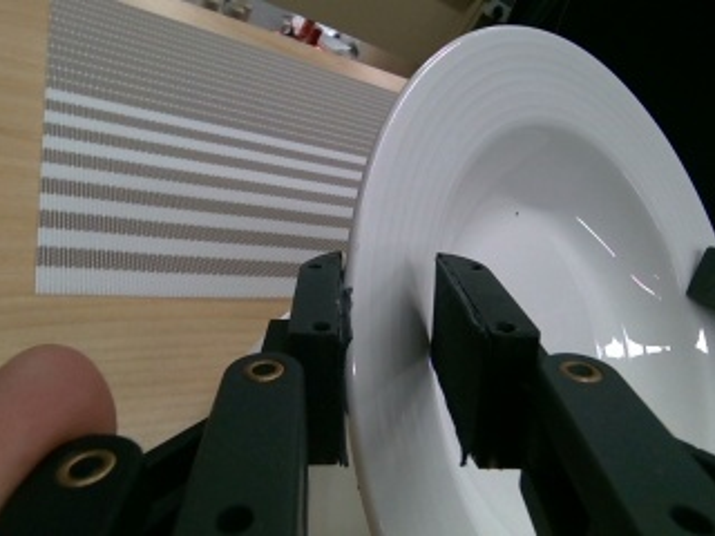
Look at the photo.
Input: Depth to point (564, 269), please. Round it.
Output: around 19 centimeters
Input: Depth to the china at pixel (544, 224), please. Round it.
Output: around 19 centimeters
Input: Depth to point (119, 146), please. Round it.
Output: around 27 centimeters
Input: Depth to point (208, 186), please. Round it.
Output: around 28 centimeters
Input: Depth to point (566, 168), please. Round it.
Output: around 18 centimeters
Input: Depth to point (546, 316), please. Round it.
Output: around 18 centimeters
